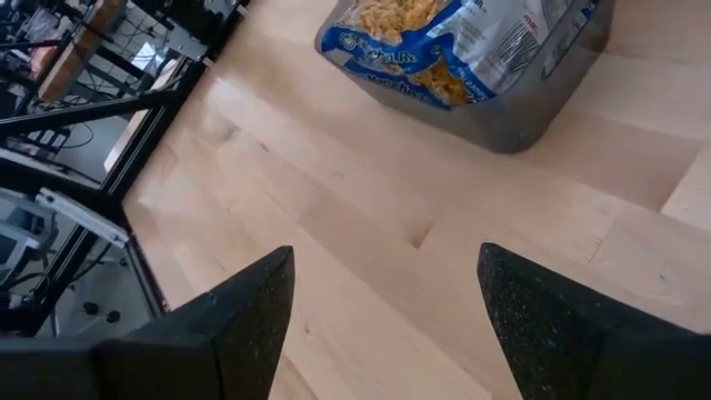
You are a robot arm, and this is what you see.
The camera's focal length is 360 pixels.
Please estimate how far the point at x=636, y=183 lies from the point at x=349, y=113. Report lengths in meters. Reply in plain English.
Straight-line distance, the point at x=636, y=183 to the point at x=349, y=113: 0.26 m.
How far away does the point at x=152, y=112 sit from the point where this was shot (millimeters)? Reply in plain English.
Looking through the camera, the point at x=152, y=112 is about 664 mm away.
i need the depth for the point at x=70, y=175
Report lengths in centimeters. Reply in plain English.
The depth of the point at x=70, y=175 is 62 cm.
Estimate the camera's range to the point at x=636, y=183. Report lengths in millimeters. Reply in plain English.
The point at x=636, y=183 appears at a camera distance of 216 mm.
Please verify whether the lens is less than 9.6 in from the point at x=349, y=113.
no
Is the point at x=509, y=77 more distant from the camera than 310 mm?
no
